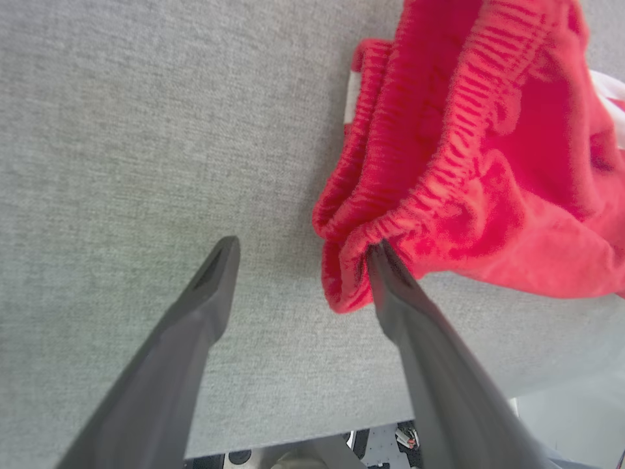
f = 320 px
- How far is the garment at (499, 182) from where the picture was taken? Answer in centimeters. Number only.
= 11.9
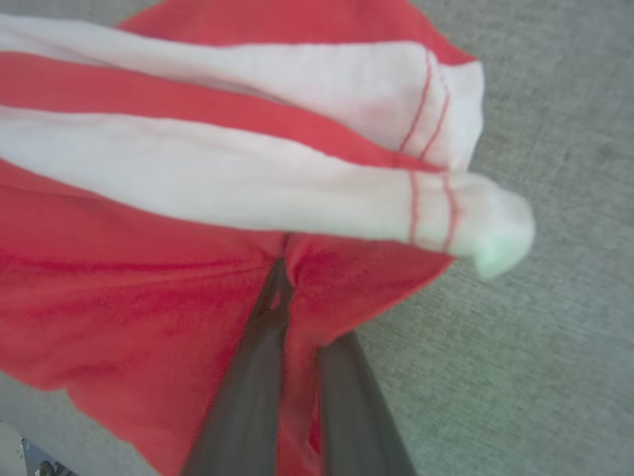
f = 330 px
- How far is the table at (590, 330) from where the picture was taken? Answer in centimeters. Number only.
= 8.6
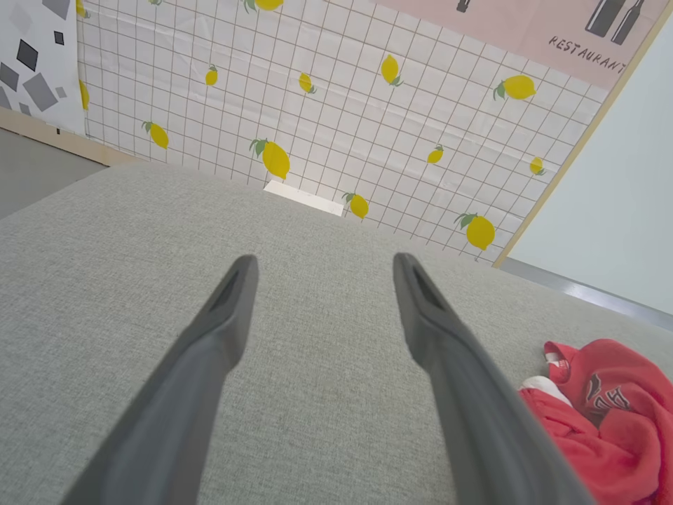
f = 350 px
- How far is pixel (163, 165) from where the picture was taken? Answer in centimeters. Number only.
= 43.3
